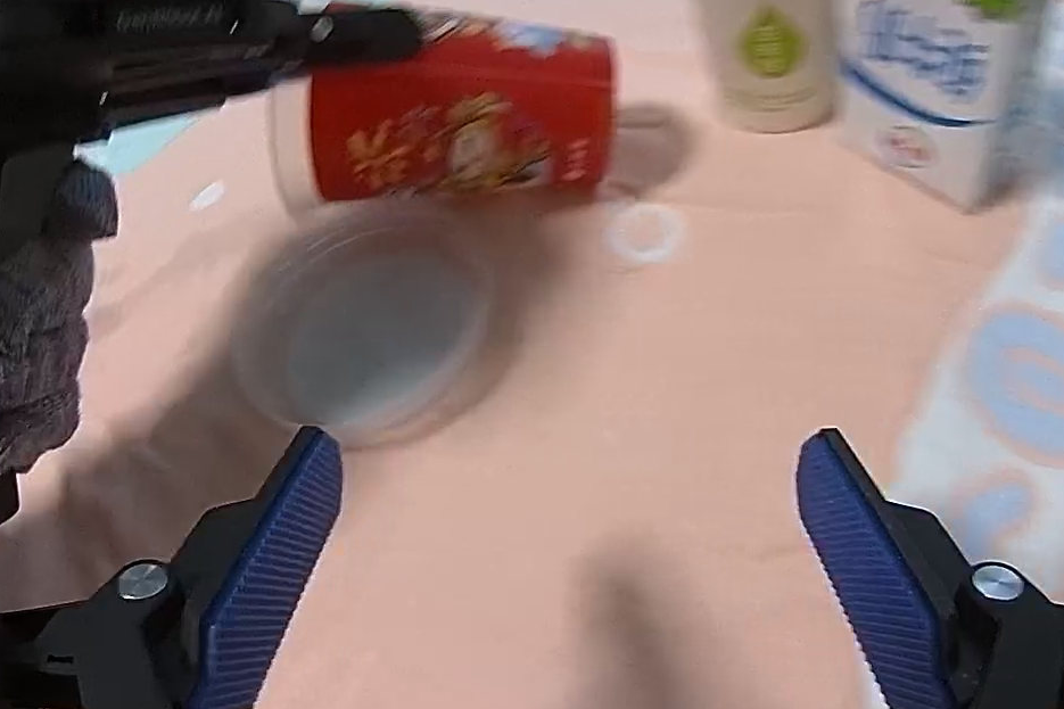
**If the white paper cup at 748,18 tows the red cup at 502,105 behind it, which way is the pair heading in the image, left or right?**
Right

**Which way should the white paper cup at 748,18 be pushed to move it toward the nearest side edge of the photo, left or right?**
Right

